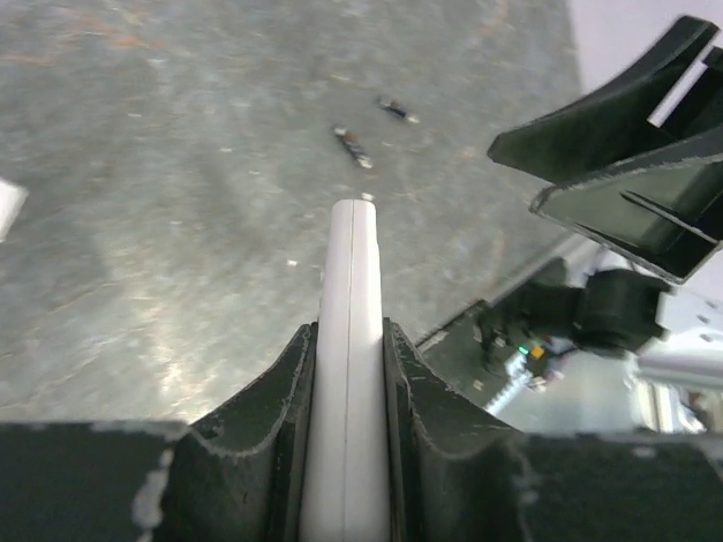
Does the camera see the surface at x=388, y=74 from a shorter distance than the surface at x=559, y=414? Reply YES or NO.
YES.

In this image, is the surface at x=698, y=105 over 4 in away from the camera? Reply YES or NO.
YES.

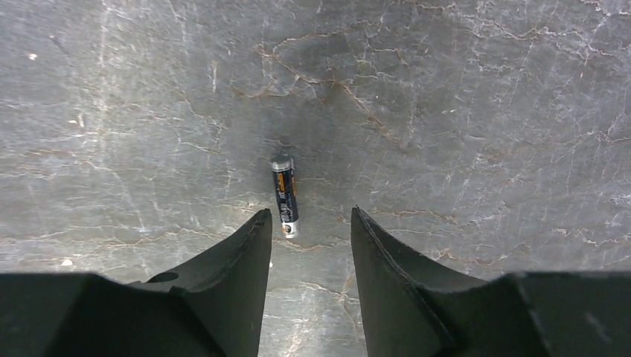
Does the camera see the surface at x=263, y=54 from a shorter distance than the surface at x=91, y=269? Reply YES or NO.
YES.

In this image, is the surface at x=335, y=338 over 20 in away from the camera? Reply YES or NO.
NO.

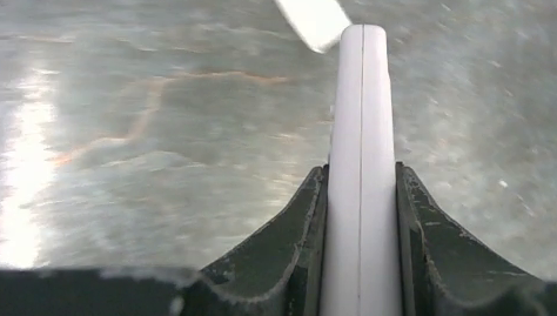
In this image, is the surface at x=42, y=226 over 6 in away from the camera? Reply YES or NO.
YES.

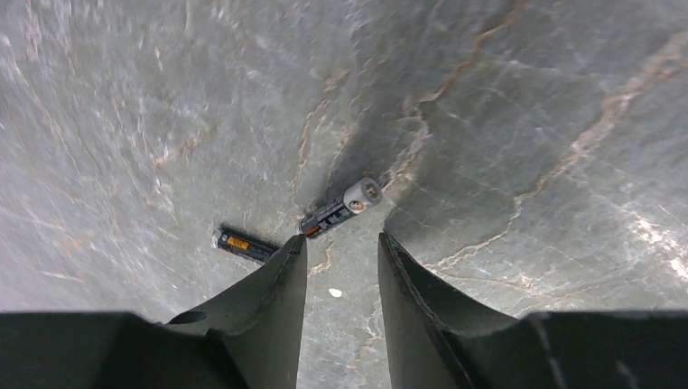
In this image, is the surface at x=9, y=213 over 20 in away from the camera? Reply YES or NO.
NO.

